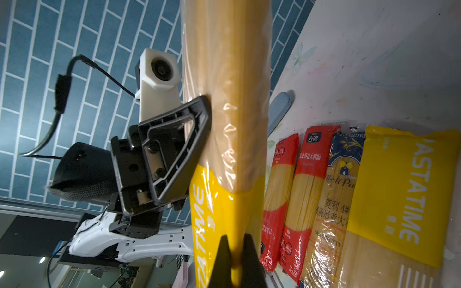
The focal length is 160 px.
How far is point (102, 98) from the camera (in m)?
0.50
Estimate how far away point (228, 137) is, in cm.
7.2
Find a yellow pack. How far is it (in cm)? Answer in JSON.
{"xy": [402, 194], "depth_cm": 20.7}
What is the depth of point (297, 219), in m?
0.33
